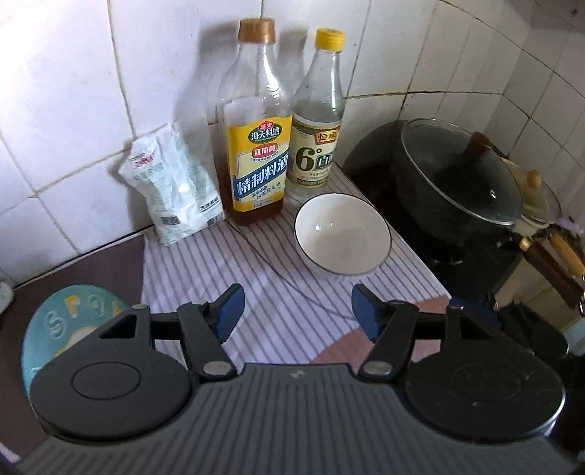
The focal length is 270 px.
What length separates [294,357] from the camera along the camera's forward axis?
0.931 feet

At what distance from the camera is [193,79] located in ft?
0.816

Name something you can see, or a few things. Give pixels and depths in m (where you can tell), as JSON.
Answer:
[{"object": "glass lid", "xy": [457, 183]}, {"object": "pink round plate", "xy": [340, 347], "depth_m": 0.294}, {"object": "cream pan", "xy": [538, 197]}, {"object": "white bowl", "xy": [342, 234], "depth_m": 0.364}, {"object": "striped cloth", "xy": [219, 263], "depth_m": 0.345}, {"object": "white bag", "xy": [176, 186], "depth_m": 0.304}]

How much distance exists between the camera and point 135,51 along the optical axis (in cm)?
19.1

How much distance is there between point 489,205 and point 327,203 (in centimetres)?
23.6

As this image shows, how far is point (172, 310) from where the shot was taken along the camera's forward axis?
301 mm

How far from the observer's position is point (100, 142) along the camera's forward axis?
24.0 centimetres

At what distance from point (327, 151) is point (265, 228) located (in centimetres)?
13.5

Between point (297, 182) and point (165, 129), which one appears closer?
point (165, 129)

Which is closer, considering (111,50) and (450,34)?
(111,50)

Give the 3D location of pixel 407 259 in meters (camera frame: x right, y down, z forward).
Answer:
(0.169, 0.037, 0.375)

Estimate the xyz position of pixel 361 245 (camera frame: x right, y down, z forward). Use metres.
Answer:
(0.090, 0.015, 0.350)

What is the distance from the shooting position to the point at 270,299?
0.322 m

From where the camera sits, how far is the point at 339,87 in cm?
29.3

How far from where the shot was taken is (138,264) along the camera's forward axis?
33.2 centimetres

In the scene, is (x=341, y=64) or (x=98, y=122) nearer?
(x=98, y=122)

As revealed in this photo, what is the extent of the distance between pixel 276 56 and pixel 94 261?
366 millimetres

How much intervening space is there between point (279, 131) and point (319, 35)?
11.8 centimetres
